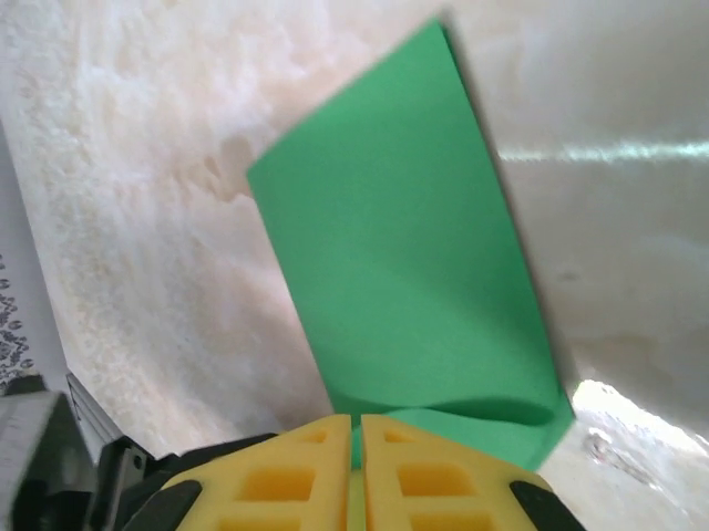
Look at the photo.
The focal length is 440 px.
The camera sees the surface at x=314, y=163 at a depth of 5.6in.
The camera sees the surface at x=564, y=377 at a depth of 4.0in.
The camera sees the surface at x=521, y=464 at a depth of 4.6in.
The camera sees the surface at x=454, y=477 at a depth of 2.7in.
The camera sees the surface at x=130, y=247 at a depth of 11.4in.
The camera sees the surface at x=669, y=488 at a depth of 3.6in.
